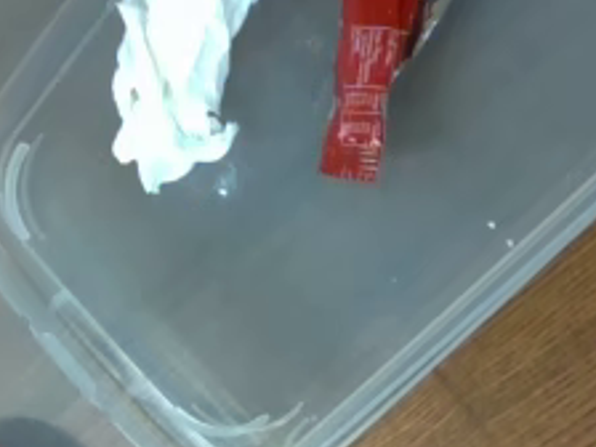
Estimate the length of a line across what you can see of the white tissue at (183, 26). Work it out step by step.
Physical size ≈ 3.9 cm
Edge pixels: (121, 14), (234, 36)
Size in the image = √((234 − 121)² + (36 − 14)²) = 115 px
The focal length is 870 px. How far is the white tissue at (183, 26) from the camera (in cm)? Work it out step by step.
Distance from the camera = focal length × physical size / size in the image = 870 × 3.9 / 115 = 29.5 cm
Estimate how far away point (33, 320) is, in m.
0.34
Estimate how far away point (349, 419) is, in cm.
21.2
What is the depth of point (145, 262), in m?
0.33
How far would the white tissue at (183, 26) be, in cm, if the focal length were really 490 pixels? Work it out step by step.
Distance from the camera = focal length × physical size / size in the image = 490 × 3.9 / 115 = 16.6 cm
